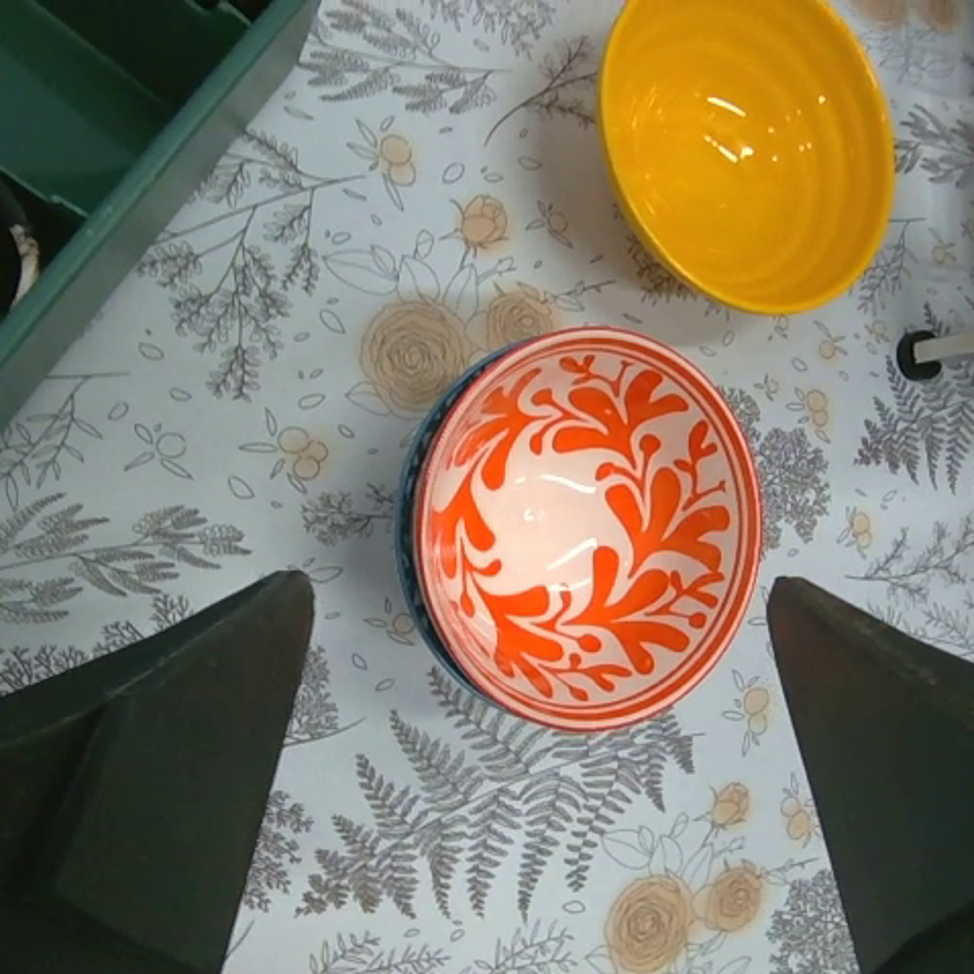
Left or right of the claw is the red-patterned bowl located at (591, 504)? Right.
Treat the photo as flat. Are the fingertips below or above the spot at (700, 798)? Above.
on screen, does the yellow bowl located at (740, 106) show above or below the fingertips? Above.
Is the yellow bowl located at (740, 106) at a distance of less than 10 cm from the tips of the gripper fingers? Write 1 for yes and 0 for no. 0
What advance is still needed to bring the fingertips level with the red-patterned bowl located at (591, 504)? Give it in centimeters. 9.2 cm.
